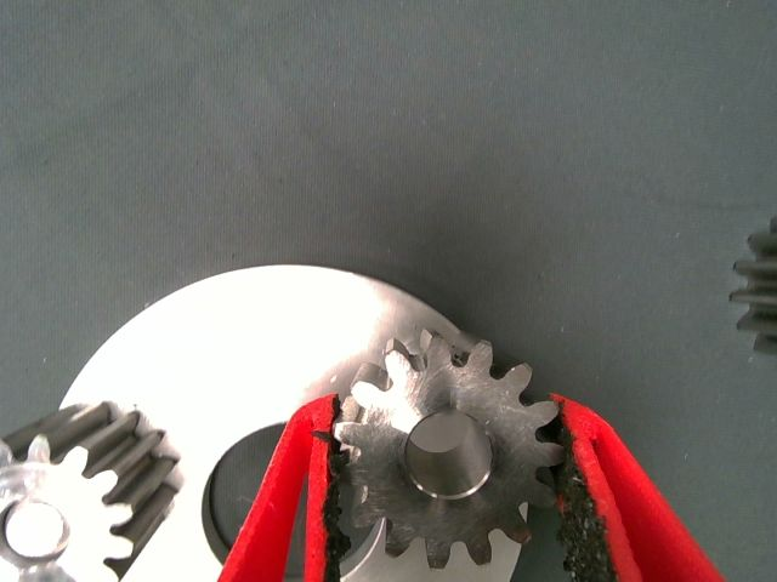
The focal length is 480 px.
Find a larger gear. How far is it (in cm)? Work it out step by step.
Position in the image: (457, 490)
Edge pixels: (436, 335), (460, 540)
Apparent size = √((460 - 436)² + (540 - 335)²) = 206 px
Physical size ≈ 3.7 cm
Distance = focal length · physical size / apparent size = 480 · 3.7 / 206 = 8.6 cm
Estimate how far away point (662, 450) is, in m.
0.157
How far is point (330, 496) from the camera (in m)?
0.074
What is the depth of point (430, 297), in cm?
14.5
